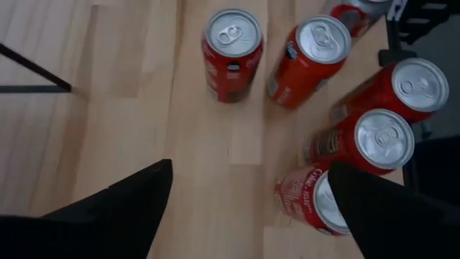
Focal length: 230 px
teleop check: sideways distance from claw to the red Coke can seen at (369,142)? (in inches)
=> right 4.4
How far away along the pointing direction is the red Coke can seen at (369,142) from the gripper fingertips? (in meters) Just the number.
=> 0.095
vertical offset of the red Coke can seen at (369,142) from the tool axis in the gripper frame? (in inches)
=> down 1.0
